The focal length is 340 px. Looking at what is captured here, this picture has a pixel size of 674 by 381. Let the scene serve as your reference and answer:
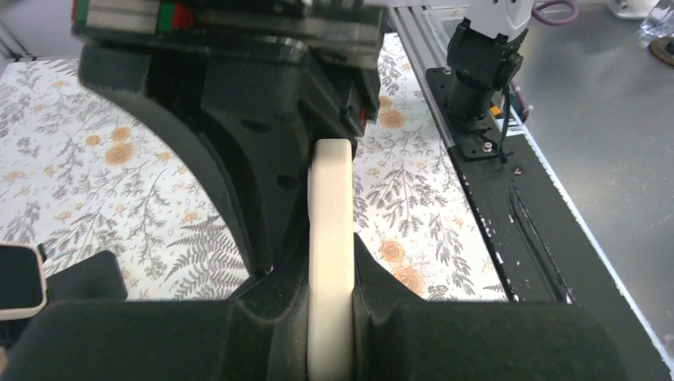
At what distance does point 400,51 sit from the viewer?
2.069 feet

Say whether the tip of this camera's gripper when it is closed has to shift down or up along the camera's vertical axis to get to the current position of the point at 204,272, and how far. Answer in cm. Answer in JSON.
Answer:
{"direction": "down", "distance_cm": 7.2}

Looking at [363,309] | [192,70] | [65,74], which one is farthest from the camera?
[65,74]

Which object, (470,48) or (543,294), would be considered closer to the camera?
(543,294)

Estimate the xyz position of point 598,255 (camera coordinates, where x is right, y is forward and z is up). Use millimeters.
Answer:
(309, 402, -73)

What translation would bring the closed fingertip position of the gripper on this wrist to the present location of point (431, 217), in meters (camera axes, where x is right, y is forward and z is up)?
(0.121, 0.286, -0.011)

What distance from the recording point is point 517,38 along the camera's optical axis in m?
0.40

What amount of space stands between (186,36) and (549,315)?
0.277 ft

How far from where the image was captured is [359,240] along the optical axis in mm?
128

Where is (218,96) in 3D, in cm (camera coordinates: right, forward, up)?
(-2.7, 7.7, 2.2)

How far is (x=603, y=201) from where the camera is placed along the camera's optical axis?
1.463ft

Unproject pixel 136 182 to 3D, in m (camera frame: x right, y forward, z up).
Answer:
(-0.275, 0.461, 0.015)

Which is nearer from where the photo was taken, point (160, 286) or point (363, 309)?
point (363, 309)

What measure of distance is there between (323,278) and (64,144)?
1.904 ft

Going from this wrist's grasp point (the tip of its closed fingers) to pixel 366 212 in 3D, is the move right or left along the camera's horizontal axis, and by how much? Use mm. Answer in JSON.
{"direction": "right", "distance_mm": 37}

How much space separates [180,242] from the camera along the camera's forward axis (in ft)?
1.35

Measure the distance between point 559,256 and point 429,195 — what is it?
16.7cm

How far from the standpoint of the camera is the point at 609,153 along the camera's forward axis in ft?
1.62

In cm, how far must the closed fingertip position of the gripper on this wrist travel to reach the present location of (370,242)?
27.2

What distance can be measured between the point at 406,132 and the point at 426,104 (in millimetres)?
73

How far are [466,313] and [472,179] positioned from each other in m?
0.46

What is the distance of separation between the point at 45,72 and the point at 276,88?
73.9cm

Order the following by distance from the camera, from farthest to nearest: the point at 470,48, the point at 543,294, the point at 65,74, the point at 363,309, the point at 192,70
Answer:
1. the point at 65,74
2. the point at 470,48
3. the point at 543,294
4. the point at 192,70
5. the point at 363,309

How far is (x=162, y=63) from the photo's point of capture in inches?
3.29

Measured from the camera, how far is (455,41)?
0.42 metres

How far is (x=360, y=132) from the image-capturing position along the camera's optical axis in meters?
0.15

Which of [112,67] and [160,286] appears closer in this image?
[112,67]
